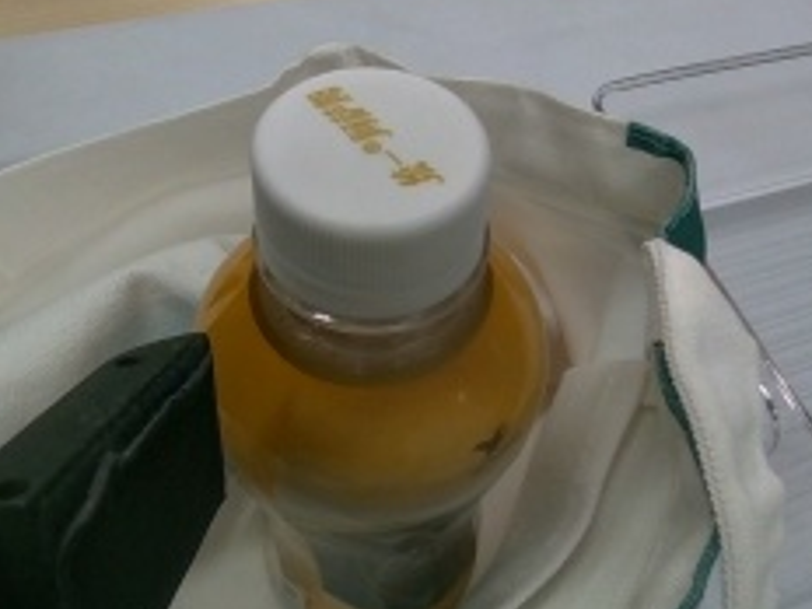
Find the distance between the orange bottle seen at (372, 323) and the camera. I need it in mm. 98mm
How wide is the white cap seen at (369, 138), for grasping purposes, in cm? 2.7cm
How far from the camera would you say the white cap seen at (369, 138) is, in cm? 9.2cm
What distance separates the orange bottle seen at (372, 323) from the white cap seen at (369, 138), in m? 0.023m
